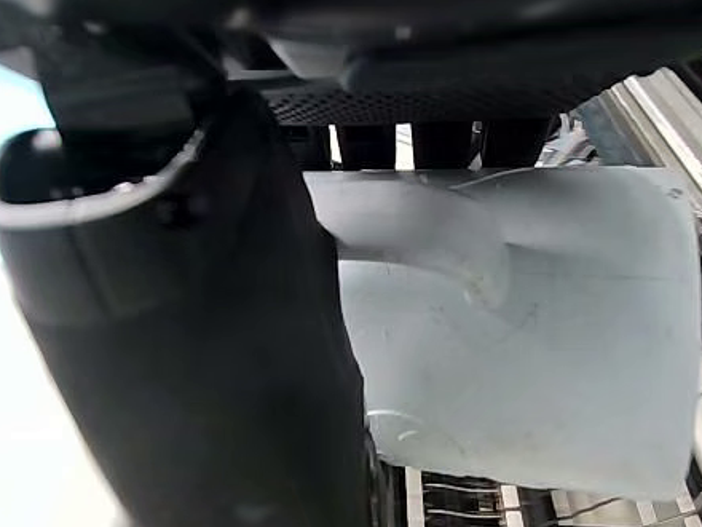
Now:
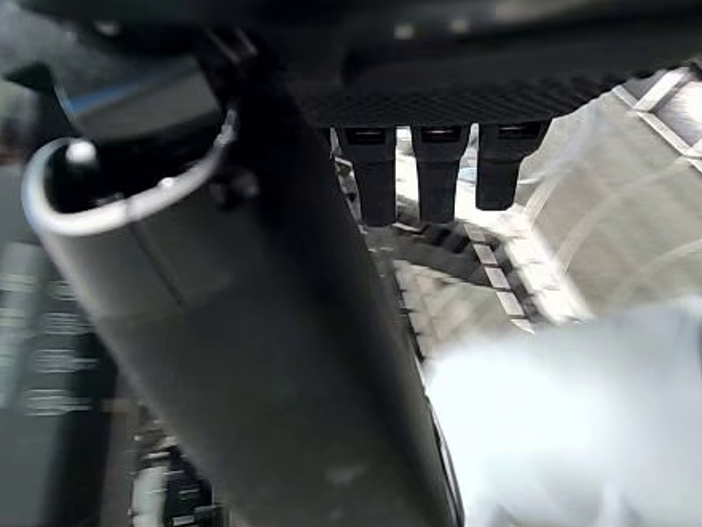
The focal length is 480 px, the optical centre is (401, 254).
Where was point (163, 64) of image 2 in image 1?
on the gripper
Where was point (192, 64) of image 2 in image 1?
on the gripper
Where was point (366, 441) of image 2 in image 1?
on the gripper
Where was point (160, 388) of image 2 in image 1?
on the gripper
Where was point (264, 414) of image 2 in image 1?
on the gripper
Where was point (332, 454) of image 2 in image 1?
on the gripper
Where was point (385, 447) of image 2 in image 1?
on the gripper
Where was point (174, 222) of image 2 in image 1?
on the gripper
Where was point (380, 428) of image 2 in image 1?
on the gripper
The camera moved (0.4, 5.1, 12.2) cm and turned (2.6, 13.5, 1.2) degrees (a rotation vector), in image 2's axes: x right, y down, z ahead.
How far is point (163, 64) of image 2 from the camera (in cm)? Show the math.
Same point in image 1: it moves with the camera, so can't triangulate
Depth ≈ 4.6 cm
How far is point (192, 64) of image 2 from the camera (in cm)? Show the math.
Same point in image 1: it moves with the camera, so can't triangulate
Depth ≈ 4.6 cm
